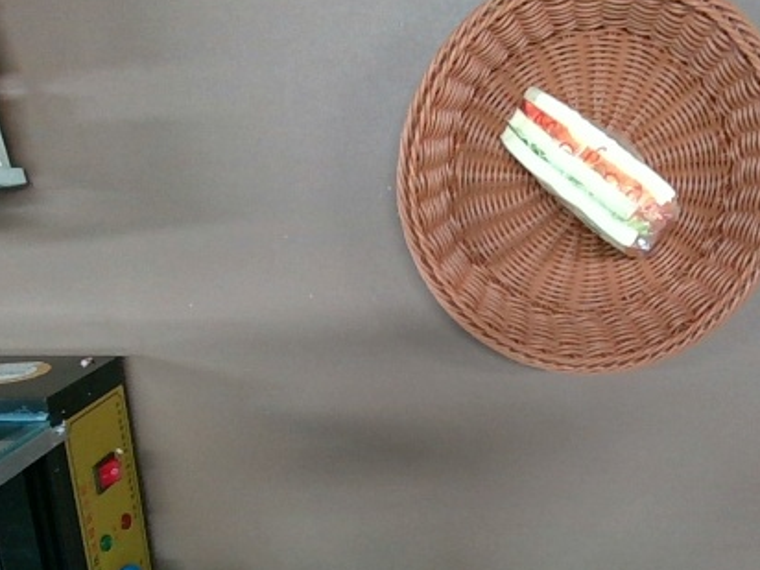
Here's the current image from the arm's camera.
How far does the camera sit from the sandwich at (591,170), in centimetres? 48.4 centimetres.
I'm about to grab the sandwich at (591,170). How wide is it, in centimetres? 5.3 centimetres.
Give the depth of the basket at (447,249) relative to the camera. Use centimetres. 56.4 centimetres.
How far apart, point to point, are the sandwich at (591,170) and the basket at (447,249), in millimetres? 134 millimetres.
